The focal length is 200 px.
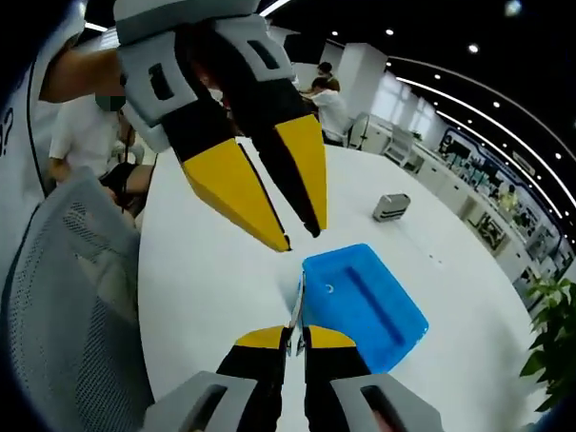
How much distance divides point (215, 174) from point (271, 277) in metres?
0.233

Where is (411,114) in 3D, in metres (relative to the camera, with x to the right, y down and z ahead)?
(3.266, -2.780, 4.148)

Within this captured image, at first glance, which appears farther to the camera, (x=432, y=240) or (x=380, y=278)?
(x=432, y=240)

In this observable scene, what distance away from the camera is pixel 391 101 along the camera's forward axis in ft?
12.699

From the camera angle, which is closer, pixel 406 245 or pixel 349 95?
pixel 406 245

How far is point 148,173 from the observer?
2.172 feet

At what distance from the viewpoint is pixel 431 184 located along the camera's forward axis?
1.998 metres

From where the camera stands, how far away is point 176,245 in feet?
0.903

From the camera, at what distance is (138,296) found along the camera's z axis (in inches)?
7.55

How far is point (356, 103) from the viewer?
9.913ft

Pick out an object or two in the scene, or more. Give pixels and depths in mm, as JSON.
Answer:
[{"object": "blue container", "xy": [367, 304], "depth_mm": 265}]

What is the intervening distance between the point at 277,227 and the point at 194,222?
29.2 centimetres

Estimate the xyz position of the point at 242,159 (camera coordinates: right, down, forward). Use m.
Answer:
(-0.016, -0.020, 0.069)

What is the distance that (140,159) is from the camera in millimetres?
724

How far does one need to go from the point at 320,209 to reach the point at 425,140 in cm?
643.7

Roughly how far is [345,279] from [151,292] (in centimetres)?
28.3

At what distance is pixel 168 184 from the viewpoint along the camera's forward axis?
0.389 m

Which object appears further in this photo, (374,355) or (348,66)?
(348,66)
